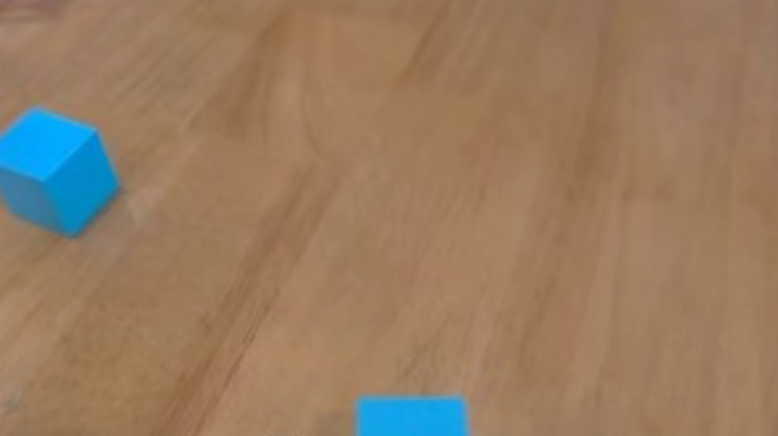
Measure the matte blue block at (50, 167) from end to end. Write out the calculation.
True size ≈ 4.2 cm
Edge pixels: (11, 128), (95, 212)
Size in the image = sqrt((95 - 11)^2 + (212 - 128)^2) = 119 px
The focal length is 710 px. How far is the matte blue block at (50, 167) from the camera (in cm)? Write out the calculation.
Distance = focal length * true size / size in the image = 710 * 4.2 / 119 = 25.1 cm
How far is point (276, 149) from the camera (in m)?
0.30
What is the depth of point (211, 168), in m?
0.29
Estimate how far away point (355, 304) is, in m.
0.25
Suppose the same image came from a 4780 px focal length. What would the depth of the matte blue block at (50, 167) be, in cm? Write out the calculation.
Distance = focal length * true size / size in the image = 4780 * 4.2 / 119 = 168.7 cm
